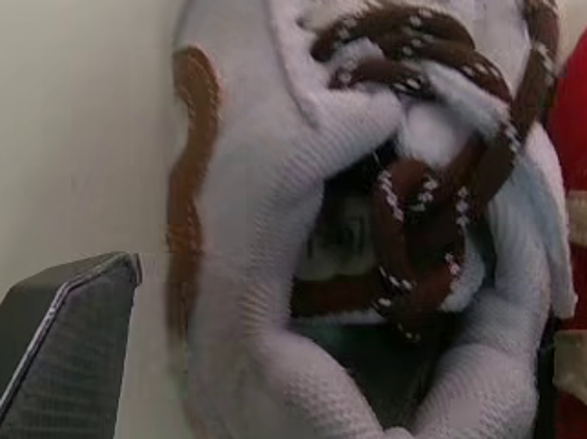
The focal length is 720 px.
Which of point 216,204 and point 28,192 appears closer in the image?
point 216,204

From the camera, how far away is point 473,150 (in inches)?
4.08

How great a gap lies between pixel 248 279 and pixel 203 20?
48 mm

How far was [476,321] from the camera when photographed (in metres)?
0.110

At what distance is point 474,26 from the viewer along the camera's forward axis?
0.403ft

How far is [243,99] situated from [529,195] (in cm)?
4.6

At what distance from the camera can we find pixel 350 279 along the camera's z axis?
0.103 meters

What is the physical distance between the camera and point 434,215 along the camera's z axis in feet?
0.340

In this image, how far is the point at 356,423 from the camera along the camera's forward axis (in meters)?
0.092

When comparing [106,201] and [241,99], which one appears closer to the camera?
[241,99]

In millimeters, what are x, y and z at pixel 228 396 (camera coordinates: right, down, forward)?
(-10, 25, 101)

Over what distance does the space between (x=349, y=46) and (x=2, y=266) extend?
0.083 metres

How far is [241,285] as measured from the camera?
3.82 inches

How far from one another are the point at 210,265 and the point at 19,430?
0.041 m

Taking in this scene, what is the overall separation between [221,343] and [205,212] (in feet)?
0.062

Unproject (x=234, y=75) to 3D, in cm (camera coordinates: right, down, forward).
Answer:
(-0.9, -2.2, 10.8)

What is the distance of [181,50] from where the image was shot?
0.379ft

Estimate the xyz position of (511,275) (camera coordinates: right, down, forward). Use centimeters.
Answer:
(3.4, 0.9, 11.1)

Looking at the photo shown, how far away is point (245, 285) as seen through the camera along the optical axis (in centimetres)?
9.7

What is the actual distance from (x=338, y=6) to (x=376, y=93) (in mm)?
18
